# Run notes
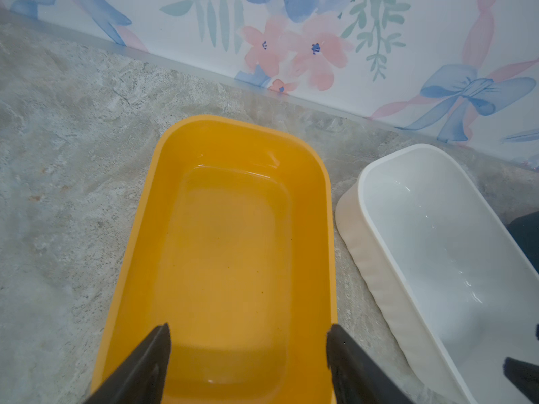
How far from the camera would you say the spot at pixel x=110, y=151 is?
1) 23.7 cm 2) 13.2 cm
1
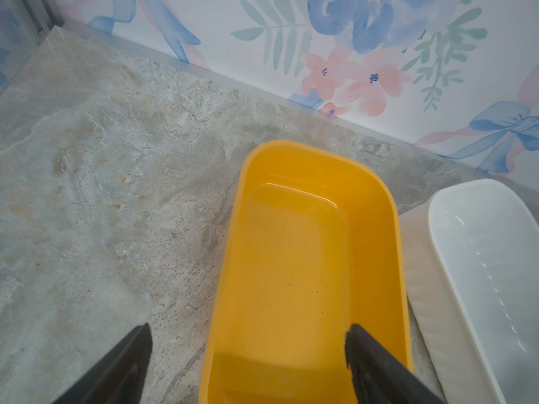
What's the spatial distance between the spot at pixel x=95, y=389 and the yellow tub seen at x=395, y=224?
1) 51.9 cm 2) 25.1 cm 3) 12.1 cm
2
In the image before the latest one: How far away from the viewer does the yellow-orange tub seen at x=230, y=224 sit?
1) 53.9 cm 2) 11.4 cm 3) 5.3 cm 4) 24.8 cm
4
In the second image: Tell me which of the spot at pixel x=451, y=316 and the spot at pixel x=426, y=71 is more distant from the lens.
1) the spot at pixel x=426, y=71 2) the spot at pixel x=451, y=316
1
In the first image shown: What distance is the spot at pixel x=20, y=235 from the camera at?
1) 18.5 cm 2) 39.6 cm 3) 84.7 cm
1
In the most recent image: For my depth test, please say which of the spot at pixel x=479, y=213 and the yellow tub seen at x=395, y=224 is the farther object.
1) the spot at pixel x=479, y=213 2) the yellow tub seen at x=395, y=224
1
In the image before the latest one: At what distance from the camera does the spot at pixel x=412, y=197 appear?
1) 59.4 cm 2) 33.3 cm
2
